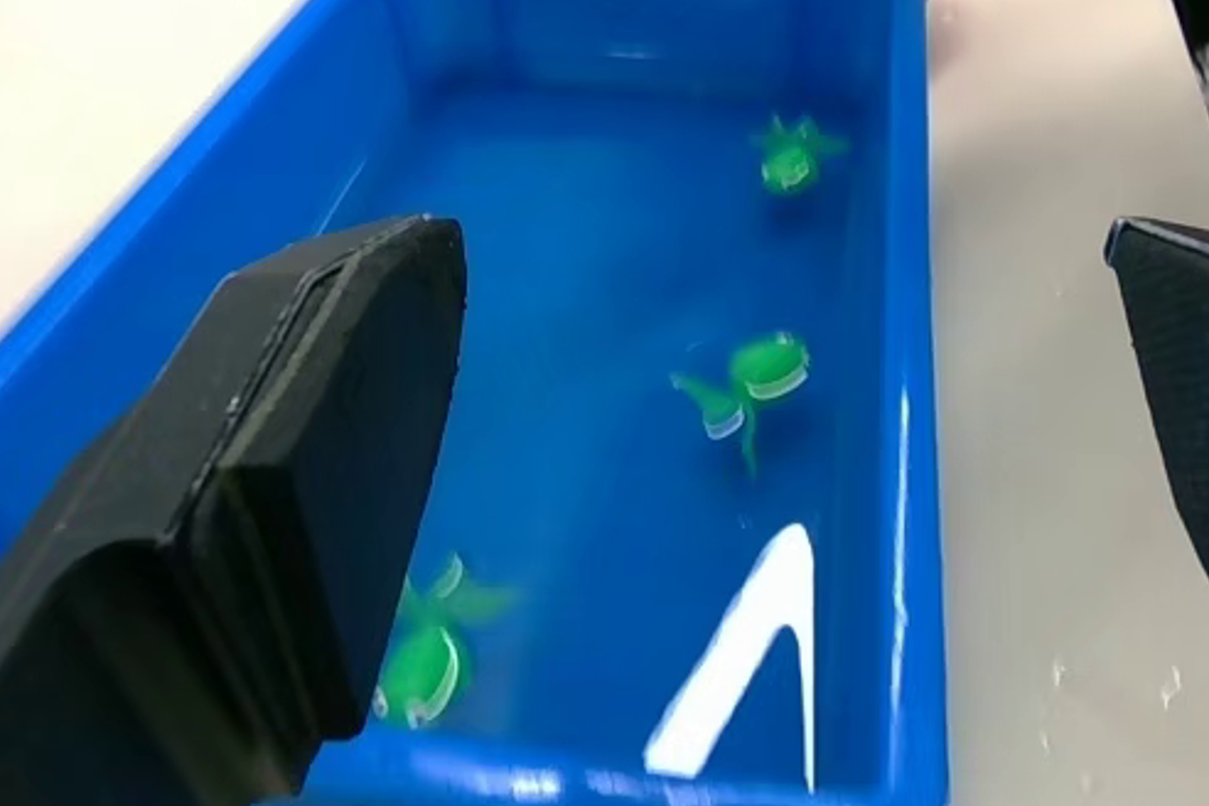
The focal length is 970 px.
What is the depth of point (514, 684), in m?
0.21
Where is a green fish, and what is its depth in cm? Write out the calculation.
Position in the image: (767, 367)
Edge pixels: (705, 431), (807, 358)
Apparent span = sqrt((807 - 705)**2 + (431 - 358)**2) = 125 px
Real span ~ 3.4 cm
Depth = focal length * real span / apparent span = 970 * 3.4 / 125 = 26.4 cm
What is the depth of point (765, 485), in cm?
24.8
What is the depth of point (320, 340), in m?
0.07
